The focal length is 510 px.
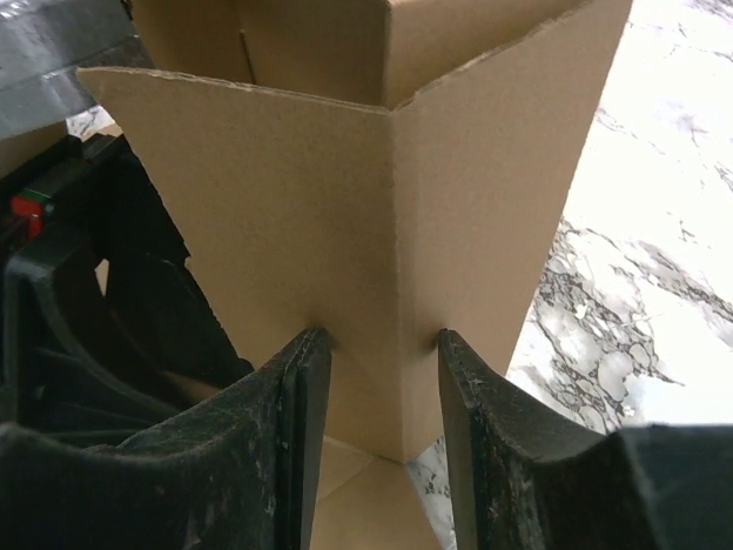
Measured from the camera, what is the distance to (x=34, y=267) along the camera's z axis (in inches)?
5.33

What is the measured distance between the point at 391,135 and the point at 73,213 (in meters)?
0.124

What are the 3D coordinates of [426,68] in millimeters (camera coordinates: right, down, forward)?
(12, -41, 100)

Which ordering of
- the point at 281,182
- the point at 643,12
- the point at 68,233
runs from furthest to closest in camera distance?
the point at 643,12, the point at 68,233, the point at 281,182

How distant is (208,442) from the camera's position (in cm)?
7.0

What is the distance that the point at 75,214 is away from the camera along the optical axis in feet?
0.546

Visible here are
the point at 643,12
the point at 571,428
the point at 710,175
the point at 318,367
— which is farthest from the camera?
the point at 643,12

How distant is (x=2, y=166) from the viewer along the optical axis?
5.75 inches

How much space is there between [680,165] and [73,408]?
34.6 cm

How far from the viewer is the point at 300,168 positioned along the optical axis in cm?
9.8

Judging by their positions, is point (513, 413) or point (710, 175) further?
point (710, 175)

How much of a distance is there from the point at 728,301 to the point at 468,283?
0.658ft

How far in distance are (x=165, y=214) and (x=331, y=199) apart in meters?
0.114

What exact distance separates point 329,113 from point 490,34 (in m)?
0.042

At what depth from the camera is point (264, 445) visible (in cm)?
8.1

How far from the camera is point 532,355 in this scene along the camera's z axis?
249 mm

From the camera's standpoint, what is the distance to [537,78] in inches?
4.15

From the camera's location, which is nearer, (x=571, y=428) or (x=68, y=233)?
(x=571, y=428)

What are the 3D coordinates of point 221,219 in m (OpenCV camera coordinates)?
(-0.033, -0.013, 0.120)

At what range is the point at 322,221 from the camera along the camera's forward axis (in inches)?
4.21

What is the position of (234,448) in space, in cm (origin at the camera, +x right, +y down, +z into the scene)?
(-1.8, 2.3, 6.9)

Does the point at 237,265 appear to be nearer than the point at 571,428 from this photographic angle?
No

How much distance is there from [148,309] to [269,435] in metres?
0.149
